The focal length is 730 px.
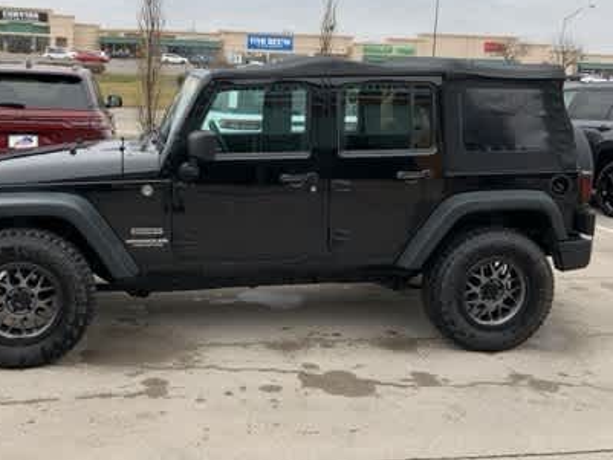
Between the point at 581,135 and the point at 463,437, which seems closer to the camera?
the point at 463,437

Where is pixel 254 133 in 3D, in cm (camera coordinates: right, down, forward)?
(-31, -57, 426)

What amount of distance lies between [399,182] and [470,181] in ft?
1.50

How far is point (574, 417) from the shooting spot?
3831 mm

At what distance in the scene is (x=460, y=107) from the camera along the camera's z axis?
4.50 metres

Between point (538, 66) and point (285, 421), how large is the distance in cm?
275

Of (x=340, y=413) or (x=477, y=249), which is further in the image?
(x=477, y=249)

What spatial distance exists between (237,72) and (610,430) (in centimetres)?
272

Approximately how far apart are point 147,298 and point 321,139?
1.98 m

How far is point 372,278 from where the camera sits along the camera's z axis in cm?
475

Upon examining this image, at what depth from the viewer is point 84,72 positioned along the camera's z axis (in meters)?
7.71

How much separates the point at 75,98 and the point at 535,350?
5130 mm

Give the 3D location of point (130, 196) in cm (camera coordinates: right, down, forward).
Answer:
(-101, -19, 414)

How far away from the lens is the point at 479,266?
4556mm

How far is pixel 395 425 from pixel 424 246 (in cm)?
123

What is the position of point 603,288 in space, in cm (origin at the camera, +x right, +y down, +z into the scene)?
(245, 48, 624)

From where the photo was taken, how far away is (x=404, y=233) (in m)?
4.54

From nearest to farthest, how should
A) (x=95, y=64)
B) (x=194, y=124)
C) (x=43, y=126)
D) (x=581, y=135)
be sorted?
(x=194, y=124) → (x=581, y=135) → (x=43, y=126) → (x=95, y=64)

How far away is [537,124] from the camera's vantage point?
4.66 metres

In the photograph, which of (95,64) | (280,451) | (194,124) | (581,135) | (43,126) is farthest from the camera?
(95,64)

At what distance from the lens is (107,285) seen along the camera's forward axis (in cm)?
446

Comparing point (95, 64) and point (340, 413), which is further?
point (95, 64)

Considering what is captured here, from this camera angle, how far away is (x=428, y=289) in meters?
4.58
